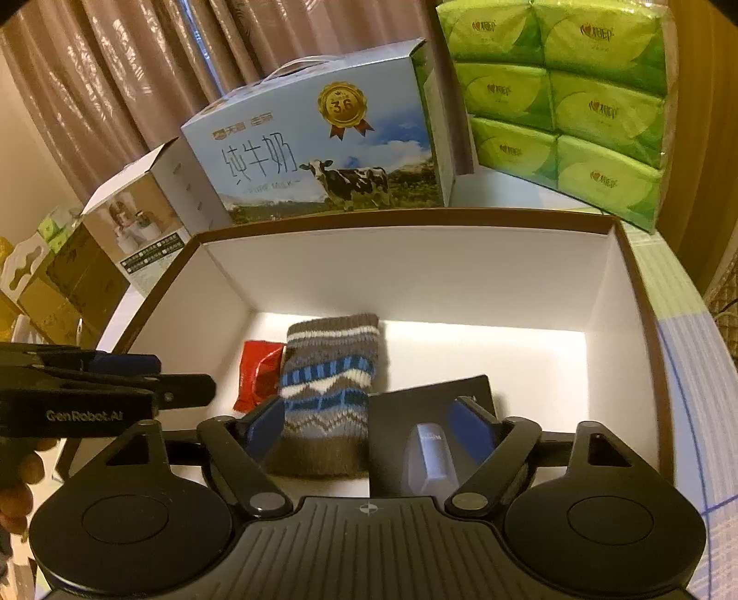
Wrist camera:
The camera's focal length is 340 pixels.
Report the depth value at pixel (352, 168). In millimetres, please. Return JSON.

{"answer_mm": 323}

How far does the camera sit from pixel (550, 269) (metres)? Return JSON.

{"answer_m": 0.208}

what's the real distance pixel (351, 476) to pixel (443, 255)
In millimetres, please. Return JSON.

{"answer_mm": 167}

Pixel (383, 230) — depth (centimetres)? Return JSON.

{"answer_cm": 22.8}

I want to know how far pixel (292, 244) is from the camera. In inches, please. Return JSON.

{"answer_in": 10.4}

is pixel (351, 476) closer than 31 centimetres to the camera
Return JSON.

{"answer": true}

